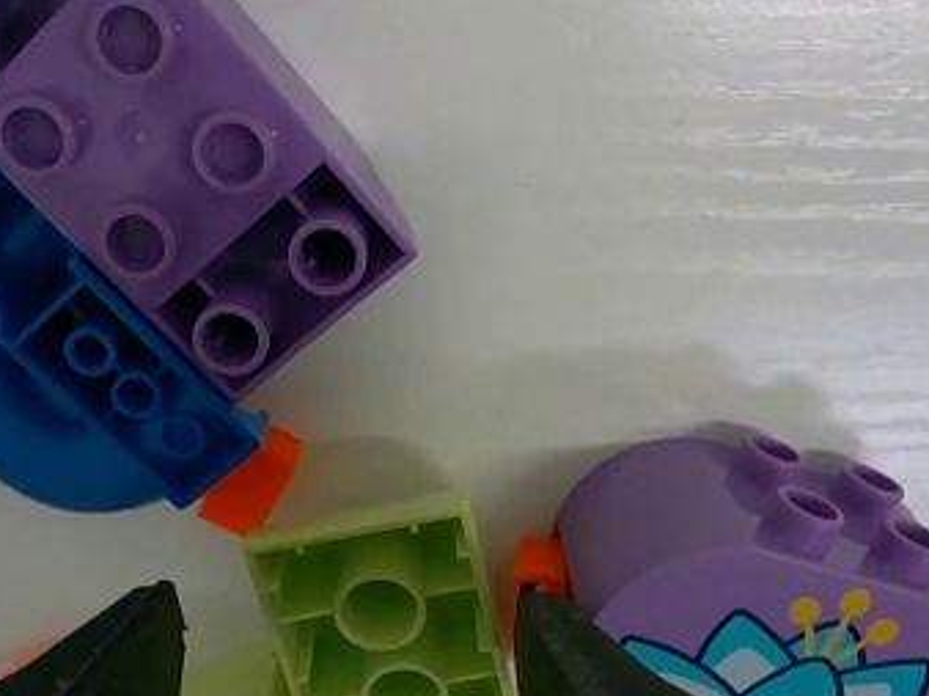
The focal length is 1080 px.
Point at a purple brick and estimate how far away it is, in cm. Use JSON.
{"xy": [42, 6], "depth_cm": 12.1}
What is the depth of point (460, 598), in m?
0.156
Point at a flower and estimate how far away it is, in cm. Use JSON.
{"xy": [806, 689], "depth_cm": 14.1}
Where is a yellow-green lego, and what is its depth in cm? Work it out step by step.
Location: (372, 598)
Edge pixels: (284, 672), (496, 624)
Size in the image = sqrt((496 - 284)^2 + (672 - 624)^2) = 217 px
Actual size ≈ 3.2 cm
Distance = focal length * actual size / size in the image = 1080 * 3.2 / 217 = 15.9 cm
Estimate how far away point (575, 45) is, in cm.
13.6
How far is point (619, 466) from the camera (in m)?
0.160
